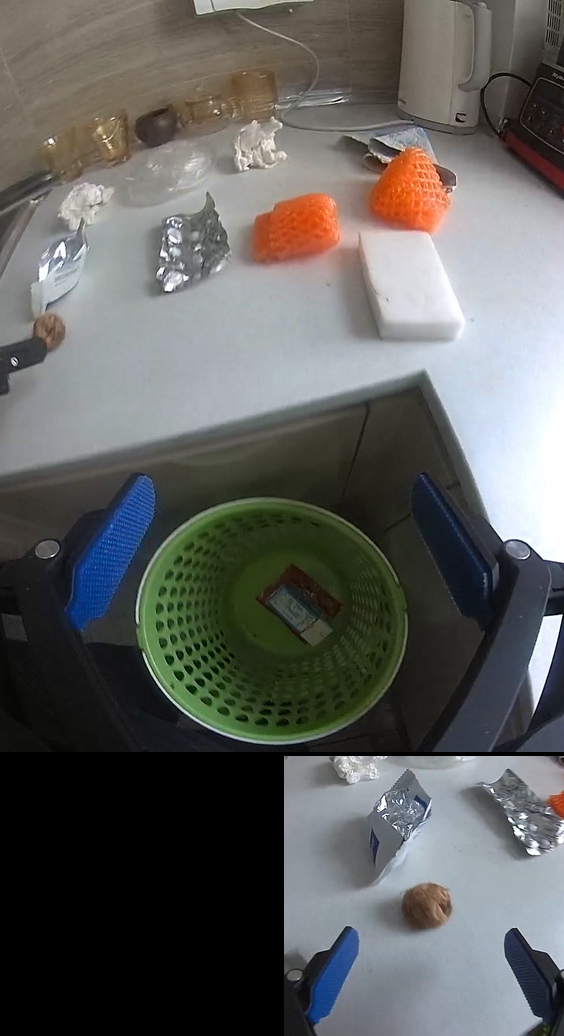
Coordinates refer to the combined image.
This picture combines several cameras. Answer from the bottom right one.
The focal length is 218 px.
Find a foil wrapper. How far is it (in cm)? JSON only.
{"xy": [526, 813], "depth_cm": 23.0}
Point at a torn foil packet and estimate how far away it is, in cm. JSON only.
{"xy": [396, 823], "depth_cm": 15.5}
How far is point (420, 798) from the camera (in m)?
0.180
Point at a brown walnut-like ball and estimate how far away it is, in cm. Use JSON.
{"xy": [426, 905], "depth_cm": 14.3}
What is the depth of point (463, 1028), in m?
0.121
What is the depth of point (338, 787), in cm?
24.5
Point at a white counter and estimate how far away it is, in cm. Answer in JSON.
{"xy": [470, 930], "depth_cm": 15.9}
